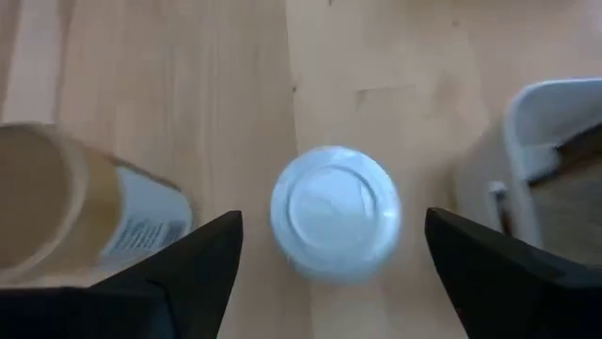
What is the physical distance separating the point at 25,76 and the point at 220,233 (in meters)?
0.277

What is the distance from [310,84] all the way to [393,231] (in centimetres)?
15.9

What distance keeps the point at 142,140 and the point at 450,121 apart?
227mm

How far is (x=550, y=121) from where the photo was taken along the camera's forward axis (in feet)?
0.565

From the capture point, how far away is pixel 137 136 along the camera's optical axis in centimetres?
22.8

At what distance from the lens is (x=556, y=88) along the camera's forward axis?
0.453 ft

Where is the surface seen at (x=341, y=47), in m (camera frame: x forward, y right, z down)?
(0.239, 0.031, -0.097)

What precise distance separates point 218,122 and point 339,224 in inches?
6.19

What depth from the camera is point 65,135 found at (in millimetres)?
113

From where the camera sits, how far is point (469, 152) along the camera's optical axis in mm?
179

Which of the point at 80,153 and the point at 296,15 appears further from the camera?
the point at 296,15

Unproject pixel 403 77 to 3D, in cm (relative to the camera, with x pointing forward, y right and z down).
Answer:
(22.9, 7.6, -7.1)

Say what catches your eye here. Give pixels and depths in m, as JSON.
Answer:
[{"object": "cap", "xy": [336, 211], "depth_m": 0.101}]

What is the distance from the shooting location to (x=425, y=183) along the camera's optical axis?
20.8cm

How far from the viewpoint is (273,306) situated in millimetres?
193

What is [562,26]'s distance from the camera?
234 mm

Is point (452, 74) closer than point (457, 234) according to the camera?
No

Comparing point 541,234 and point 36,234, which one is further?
point 541,234
